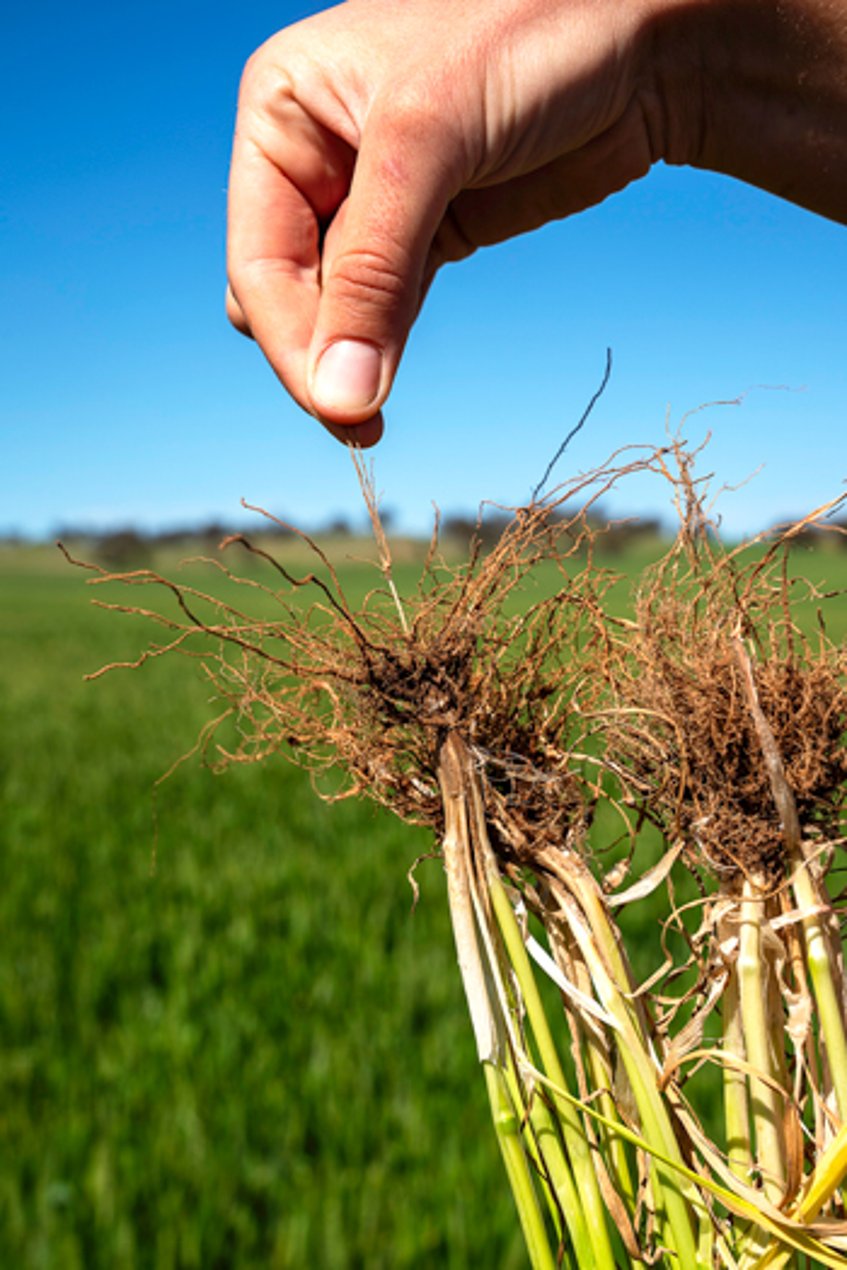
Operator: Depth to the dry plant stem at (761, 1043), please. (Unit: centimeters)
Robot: 21.8 cm
